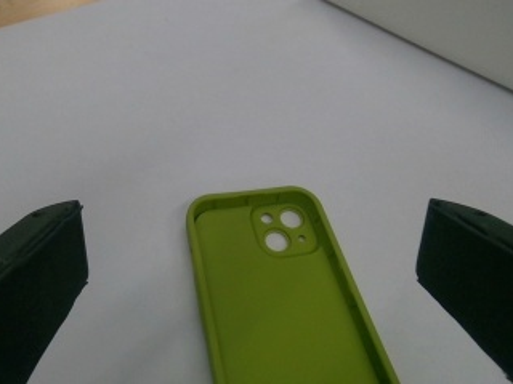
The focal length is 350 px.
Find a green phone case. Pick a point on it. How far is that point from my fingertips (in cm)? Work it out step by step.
Where the fingertips would meet: at (244, 214), depth ~ 11.4 cm
Green phone case: at (284, 295), depth ~ 17.2 cm
Forward = object depth - fingertip depth = 17.2 - 11.4 = 5.8 cm
Right of the fingertips ~ 2.5 cm
Down from the fingertips ~ 4.4 cm
Total distance = sqrt(forward**2 + right**2 + down**2) = sqrt(5.8**2 + 2.5**2 + 4.4**2) = 7.7 cm
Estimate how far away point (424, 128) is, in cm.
26.5
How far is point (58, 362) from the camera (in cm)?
14.5
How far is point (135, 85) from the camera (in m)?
0.263
